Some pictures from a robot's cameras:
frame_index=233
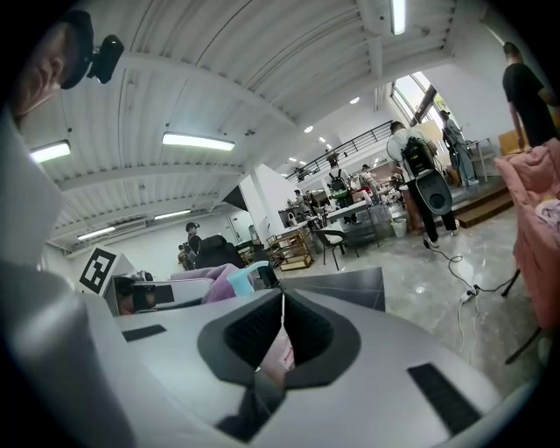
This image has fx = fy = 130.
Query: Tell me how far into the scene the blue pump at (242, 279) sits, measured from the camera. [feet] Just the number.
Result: 0.4
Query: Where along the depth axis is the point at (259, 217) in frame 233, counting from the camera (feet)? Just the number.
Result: 13.3
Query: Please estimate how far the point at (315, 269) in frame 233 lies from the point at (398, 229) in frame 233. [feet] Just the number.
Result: 5.0
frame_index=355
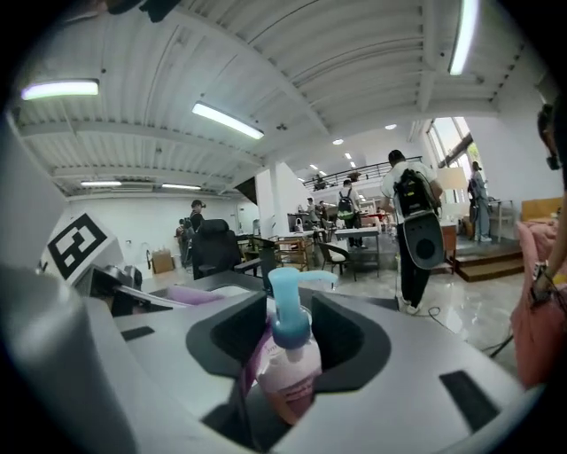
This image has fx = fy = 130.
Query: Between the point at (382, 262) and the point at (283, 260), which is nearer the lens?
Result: point at (382, 262)
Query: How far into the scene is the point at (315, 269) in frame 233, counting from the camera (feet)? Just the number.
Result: 6.9
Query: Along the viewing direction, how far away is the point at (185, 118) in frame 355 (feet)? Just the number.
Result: 4.9
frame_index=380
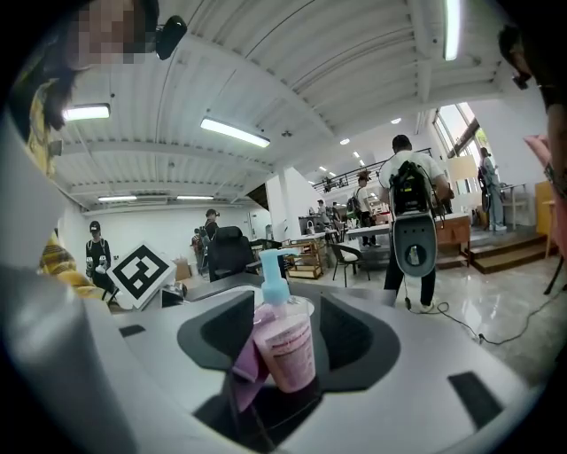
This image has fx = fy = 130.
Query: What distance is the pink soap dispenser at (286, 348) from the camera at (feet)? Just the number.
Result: 0.3
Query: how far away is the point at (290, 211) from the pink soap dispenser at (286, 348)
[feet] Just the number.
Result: 10.6
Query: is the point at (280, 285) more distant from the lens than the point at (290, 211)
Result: No
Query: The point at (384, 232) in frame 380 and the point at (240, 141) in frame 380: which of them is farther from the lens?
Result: point at (240, 141) in frame 380
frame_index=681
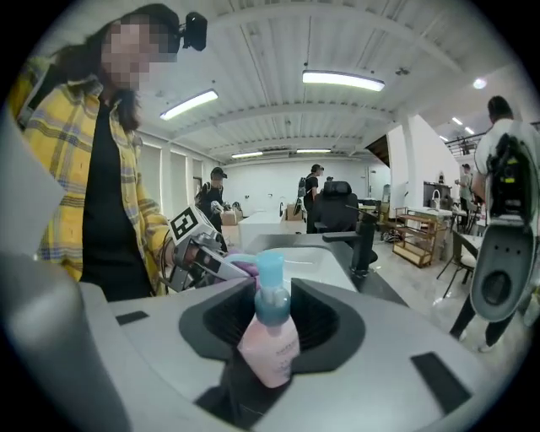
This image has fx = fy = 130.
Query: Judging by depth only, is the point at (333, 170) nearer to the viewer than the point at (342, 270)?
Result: No
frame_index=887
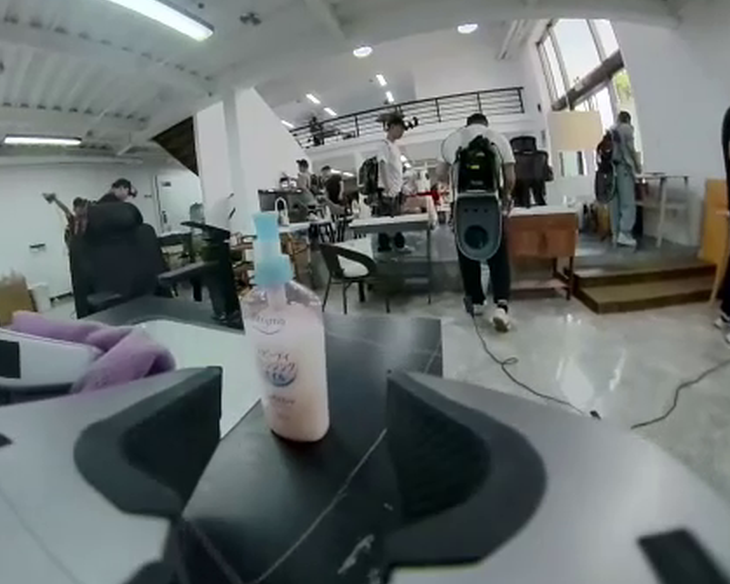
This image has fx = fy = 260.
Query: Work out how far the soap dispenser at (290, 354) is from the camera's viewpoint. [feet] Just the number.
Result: 0.6
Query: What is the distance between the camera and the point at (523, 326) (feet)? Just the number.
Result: 6.1
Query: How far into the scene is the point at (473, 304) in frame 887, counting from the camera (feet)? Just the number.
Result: 6.9
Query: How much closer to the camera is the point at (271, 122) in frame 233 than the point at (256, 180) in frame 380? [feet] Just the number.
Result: 5.9
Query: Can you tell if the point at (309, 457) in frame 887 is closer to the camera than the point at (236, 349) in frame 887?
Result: Yes
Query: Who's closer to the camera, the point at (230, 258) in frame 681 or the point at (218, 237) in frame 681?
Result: point at (230, 258) in frame 681
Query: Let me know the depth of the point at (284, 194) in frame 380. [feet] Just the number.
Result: 11.0
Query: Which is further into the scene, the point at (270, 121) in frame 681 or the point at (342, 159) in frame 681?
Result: point at (342, 159) in frame 681
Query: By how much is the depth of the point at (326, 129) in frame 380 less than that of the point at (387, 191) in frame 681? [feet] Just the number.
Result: 3.9
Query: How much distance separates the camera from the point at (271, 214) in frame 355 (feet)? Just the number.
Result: 13.4
